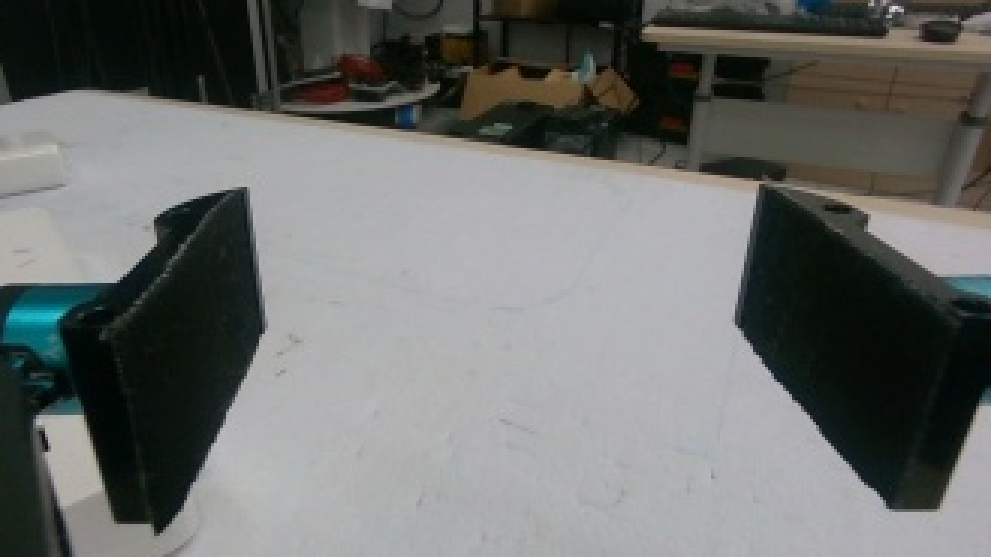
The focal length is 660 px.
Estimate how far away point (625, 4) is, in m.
2.90
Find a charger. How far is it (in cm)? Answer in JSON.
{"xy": [10, 164], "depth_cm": 40.6}
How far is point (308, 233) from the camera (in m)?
0.35
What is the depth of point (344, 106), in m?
2.93
